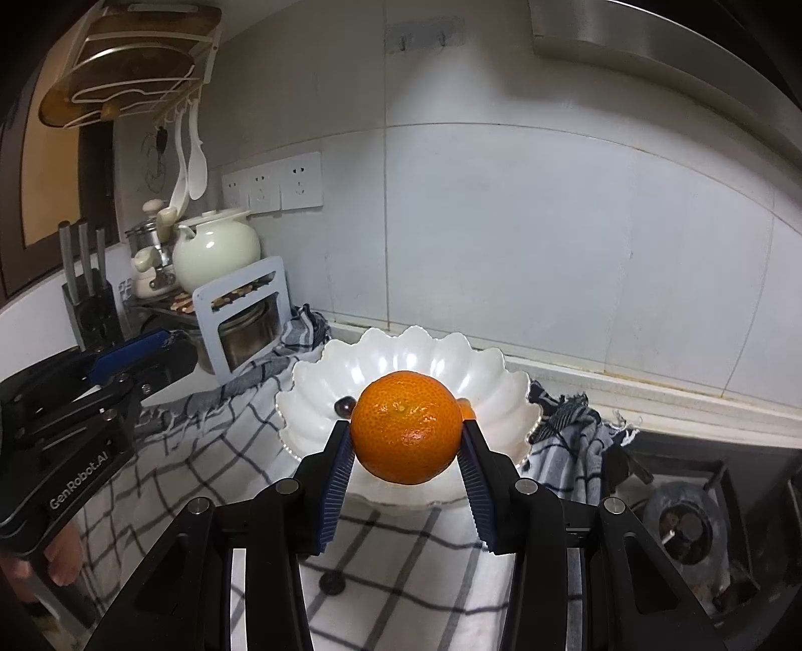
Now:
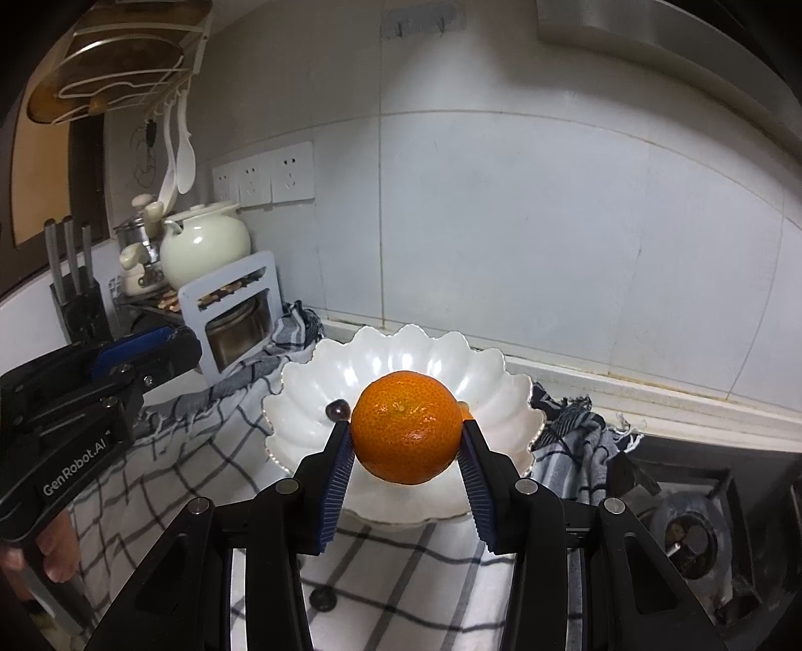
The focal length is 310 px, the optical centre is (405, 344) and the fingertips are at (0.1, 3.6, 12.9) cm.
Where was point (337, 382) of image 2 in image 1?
[344, 380]
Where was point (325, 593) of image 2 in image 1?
[335, 577]
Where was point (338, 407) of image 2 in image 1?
[346, 404]
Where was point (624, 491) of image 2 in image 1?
[619, 481]
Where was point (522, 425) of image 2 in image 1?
[520, 419]
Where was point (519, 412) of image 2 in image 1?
[518, 407]
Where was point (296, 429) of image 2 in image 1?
[306, 424]
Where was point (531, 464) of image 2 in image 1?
[528, 453]
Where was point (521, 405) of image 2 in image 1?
[519, 401]
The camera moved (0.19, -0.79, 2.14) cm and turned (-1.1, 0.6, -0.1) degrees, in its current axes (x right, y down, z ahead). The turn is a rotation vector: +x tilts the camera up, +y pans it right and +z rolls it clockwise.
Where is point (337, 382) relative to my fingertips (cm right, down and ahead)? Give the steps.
Same point in image 1: (344, 380)
Lens distortion: small
Without the rotation = (344, 380) rotated by (1.1, -0.6, 0.1) degrees = (341, 374)
Shift in y = 374 - 382 = -8 px, too small to triangulate
Depth ≈ 38.3 cm
Right of the camera ≈ -8.7 cm
Down from the camera ≈ 4.9 cm
Offset = (right, down, depth) - fingertips = (-8.7, 4.9, 38.3) - (0.1, 3.6, 12.9) = (-8.8, 1.3, 25.4) cm
If I closed now, would that point be between the fingertips? no
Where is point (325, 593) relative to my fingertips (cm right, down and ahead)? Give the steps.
Same point in image 1: (335, 577)
Lens distortion: too large to triangulate
Depth ≈ 17.9 cm
Right of the camera ≈ -6.3 cm
Down from the camera ≈ 19.7 cm
Offset = (right, down, depth) - fingertips = (-6.3, 19.7, 17.9) - (0.1, 3.6, 12.9) = (-6.4, 16.1, 5.0) cm
If I closed now, would that point be between the fingertips? no
